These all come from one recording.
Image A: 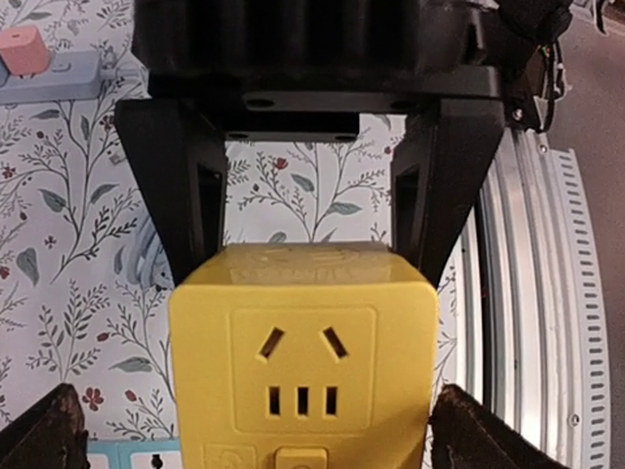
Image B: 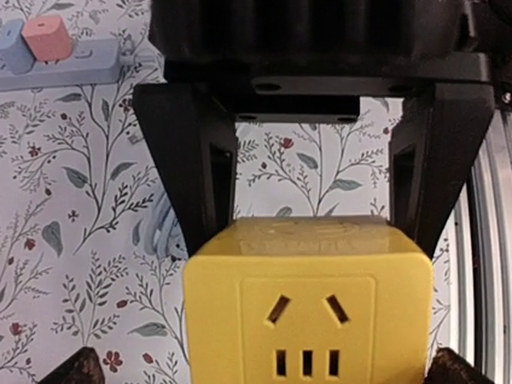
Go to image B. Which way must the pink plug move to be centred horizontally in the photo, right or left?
right
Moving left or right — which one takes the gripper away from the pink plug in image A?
right
